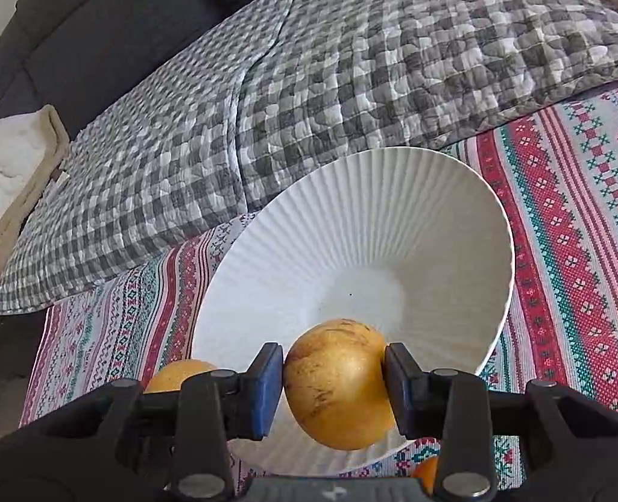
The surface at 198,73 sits 23.7 inches from the camera.
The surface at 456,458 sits 2.4 inches from the camera.
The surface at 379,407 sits 4.9 inches from the camera.
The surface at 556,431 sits 2.6 inches from the camera.
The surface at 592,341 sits 6.9 inches from the camera.
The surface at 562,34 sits 9.7 inches from the camera.
